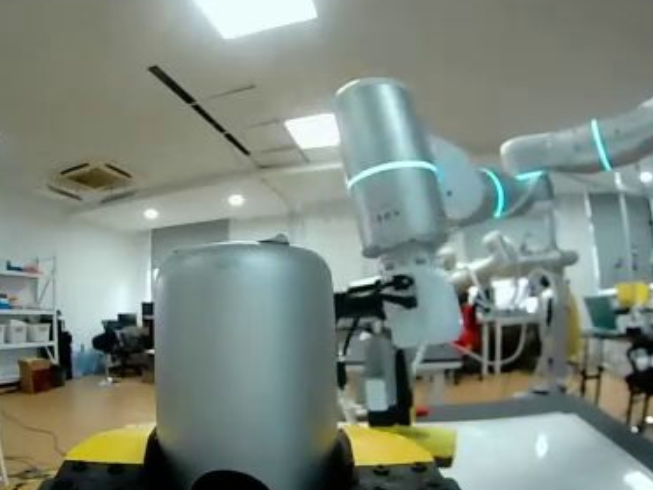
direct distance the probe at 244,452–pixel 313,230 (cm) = 538
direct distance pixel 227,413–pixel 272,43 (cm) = 252
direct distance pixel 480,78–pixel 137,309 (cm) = 578
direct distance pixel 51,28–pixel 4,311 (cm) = 329
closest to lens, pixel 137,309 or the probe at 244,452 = probe at 244,452
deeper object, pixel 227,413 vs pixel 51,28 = pixel 51,28
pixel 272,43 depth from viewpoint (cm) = 217
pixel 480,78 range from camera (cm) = 261
